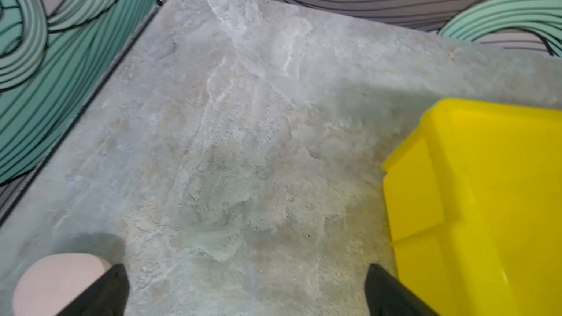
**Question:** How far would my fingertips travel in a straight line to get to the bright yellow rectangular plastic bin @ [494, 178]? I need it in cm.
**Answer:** 24.8 cm

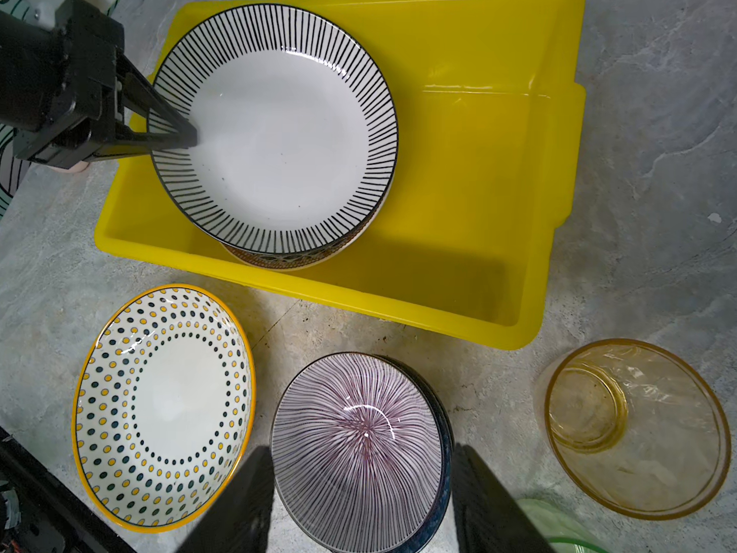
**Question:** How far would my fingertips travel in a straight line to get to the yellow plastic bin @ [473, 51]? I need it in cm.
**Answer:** 32.0 cm

